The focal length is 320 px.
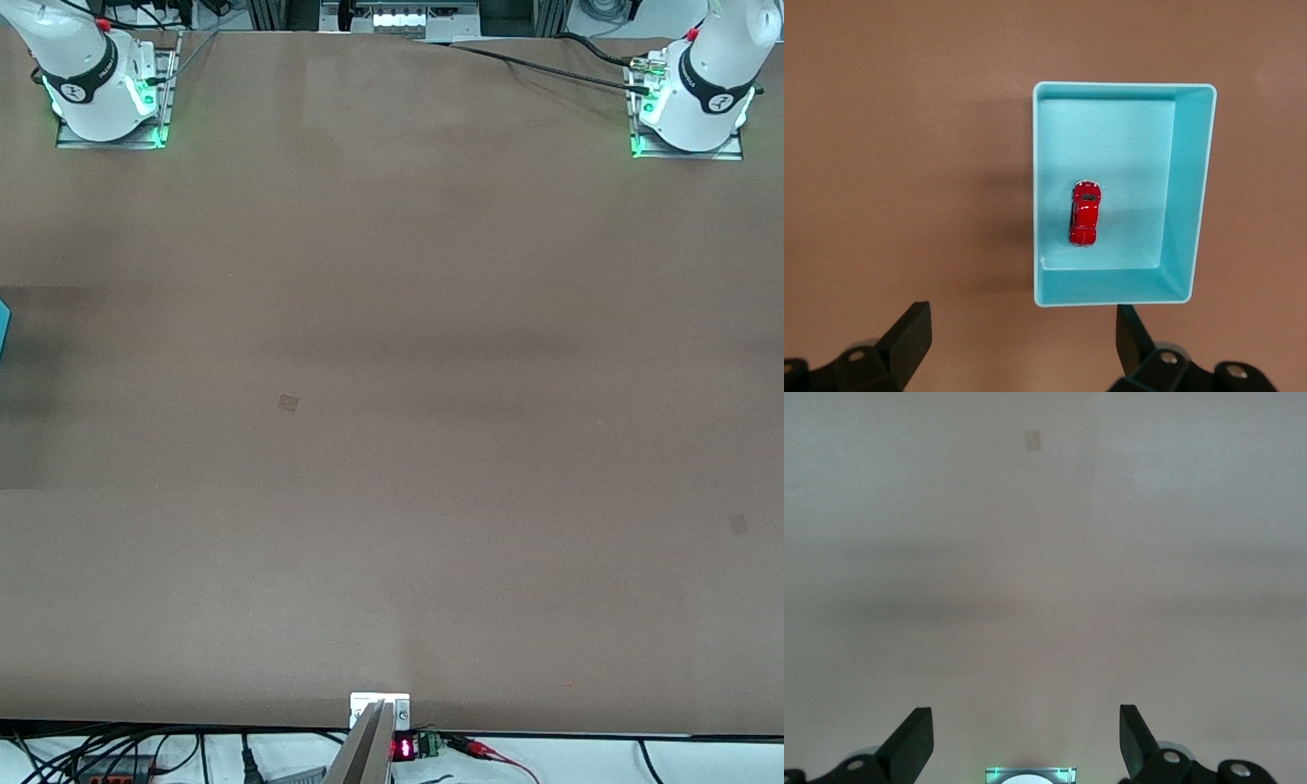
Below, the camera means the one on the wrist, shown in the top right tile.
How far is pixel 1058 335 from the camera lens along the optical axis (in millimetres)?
599

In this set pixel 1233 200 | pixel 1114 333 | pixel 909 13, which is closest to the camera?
pixel 909 13

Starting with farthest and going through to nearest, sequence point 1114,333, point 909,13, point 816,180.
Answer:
point 1114,333 > point 816,180 > point 909,13

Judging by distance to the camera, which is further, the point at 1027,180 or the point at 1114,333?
the point at 1114,333

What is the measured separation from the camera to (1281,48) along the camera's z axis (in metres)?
0.491

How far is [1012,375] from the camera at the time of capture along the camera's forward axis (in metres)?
0.616

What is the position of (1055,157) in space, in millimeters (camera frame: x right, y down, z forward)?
(13, -65, 516)

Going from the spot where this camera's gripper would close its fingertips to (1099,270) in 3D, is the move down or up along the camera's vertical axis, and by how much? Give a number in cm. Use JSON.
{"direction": "down", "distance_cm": 7.2}

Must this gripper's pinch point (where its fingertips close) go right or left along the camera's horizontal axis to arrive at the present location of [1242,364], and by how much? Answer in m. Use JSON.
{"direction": "right", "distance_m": 0.072}

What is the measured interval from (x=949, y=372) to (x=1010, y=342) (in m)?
0.137

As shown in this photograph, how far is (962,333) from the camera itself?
0.588 m

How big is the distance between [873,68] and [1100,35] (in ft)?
1.133

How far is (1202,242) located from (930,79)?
1.749 ft

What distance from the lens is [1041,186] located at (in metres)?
0.527

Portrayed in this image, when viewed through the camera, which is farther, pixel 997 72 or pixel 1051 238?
pixel 1051 238

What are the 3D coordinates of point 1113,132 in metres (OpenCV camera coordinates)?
(0.107, -0.104, 0.510)

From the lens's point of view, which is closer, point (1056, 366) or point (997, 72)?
point (997, 72)

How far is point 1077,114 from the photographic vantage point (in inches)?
19.72

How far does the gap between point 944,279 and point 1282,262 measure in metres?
0.623

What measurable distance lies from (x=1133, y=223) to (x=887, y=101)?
44.6 centimetres

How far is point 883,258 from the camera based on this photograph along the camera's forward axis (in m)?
0.544

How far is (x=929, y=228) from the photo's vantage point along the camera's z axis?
535 mm

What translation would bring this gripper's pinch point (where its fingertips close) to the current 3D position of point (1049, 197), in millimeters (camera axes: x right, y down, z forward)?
(15, -60, 368)

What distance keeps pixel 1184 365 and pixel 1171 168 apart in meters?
0.460

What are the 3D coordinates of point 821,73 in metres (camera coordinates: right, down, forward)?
(-0.338, -0.185, 0.469)

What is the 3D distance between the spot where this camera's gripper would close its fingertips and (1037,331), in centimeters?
47.2

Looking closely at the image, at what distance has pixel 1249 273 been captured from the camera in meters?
0.586
